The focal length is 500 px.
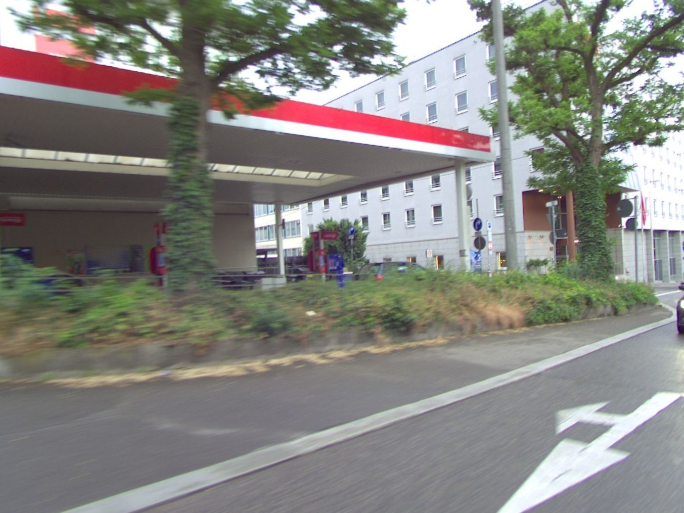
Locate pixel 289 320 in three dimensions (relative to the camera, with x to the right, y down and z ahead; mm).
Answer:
(-815, 943, 7670)

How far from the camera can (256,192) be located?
2691 centimetres

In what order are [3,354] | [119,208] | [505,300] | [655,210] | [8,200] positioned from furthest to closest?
[655,210], [119,208], [8,200], [505,300], [3,354]

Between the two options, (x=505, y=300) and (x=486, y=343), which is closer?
(x=486, y=343)

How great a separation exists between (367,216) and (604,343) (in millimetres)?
41794

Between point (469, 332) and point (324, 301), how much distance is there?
324 centimetres

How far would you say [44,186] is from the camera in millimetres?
21187

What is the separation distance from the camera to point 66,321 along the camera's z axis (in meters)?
6.51

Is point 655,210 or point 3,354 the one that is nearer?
point 3,354

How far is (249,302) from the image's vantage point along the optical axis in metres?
7.79

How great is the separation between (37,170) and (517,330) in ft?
57.0

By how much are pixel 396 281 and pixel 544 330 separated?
359 centimetres

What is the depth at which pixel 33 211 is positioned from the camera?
22.9 metres

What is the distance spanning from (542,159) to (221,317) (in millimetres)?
16919

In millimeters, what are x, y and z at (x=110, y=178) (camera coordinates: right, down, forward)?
(-9759, -3162, 20731)

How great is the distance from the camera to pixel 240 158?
1849cm

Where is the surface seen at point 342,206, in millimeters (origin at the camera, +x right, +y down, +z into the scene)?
(1, -5034, 53194)

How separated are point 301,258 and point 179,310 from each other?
2583 centimetres

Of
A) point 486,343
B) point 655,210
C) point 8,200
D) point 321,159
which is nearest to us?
point 486,343

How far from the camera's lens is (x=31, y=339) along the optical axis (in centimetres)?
605

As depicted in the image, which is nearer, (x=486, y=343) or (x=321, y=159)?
(x=486, y=343)

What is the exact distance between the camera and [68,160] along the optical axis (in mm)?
18733

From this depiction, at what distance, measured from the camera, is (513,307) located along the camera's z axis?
11.7m
